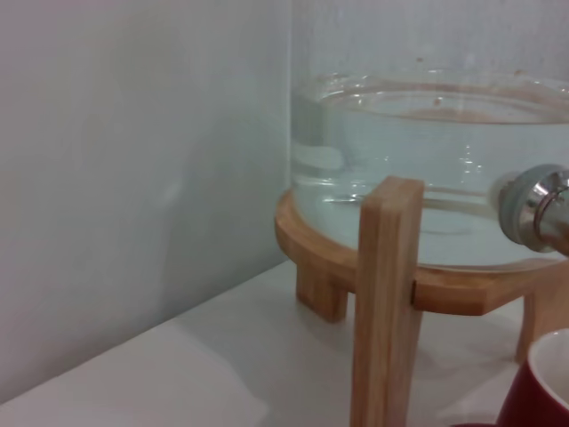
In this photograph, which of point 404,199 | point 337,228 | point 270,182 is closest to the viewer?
point 404,199

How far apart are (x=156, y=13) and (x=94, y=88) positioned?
0.171ft

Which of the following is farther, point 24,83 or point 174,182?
point 174,182

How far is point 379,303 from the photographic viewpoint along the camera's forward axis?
183mm

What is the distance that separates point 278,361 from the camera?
0.32 meters

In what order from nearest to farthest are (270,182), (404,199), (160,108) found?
(404,199), (160,108), (270,182)

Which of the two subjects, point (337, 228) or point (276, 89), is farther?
point (276, 89)

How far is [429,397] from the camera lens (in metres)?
0.29

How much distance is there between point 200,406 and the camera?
0.28 m

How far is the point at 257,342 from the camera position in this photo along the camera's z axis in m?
0.33

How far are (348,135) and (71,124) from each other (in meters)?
0.14

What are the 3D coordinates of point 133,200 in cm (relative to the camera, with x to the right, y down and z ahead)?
(-8.3, -0.9, 31.2)

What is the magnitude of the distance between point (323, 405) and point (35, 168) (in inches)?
7.39

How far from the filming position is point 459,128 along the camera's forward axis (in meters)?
0.20

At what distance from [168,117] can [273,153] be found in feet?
0.32

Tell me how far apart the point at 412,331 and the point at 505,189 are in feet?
0.22

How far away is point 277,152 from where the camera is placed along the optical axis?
39.3 cm

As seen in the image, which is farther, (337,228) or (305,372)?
(305,372)

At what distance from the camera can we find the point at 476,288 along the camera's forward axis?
0.661ft

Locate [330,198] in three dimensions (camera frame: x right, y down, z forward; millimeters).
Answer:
(22, -7, 233)

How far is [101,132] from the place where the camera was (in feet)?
0.93

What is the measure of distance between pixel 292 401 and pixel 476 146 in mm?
164

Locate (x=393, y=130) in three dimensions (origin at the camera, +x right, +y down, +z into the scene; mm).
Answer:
(43, -32, 204)
